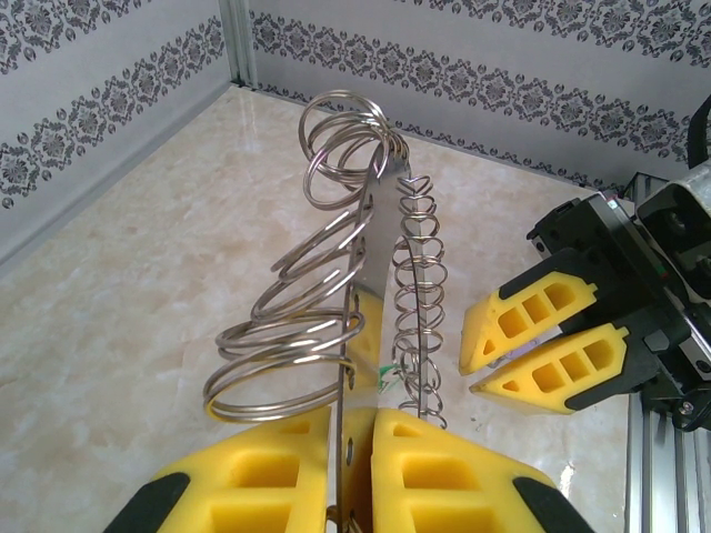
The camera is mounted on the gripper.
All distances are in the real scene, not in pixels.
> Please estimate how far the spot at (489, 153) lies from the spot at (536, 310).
approx 64.9 centimeters
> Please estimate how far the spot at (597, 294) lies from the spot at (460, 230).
approx 42.0 centimeters
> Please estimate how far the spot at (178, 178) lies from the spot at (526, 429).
approx 55.7 centimeters
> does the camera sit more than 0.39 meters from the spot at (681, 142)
Yep
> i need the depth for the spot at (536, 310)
About 18.8 centimeters from the camera.
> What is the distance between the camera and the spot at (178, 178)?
Around 63.9 centimeters.
